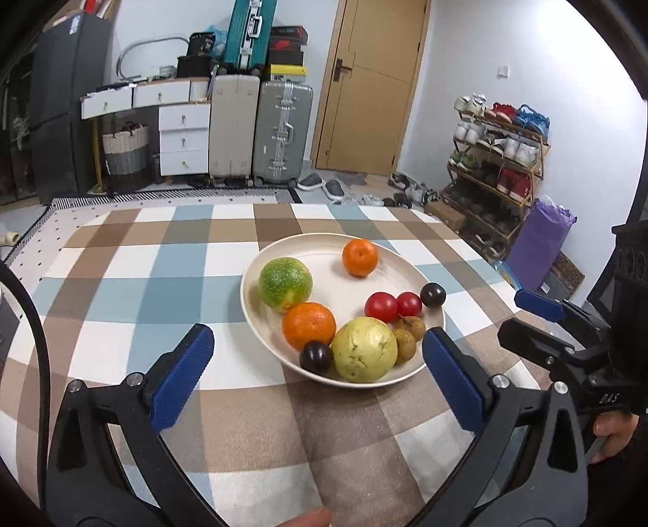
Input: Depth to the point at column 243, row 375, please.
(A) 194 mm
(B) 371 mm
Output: (A)
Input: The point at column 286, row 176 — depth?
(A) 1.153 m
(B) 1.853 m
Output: (B)
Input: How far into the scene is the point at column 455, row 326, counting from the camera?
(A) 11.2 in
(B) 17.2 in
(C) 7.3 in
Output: (A)
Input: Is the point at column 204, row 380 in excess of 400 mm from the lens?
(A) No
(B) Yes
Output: (A)
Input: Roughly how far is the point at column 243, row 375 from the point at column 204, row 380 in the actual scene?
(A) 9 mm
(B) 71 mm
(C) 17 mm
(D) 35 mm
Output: (D)
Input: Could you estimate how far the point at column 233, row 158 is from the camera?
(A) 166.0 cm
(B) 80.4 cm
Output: (A)
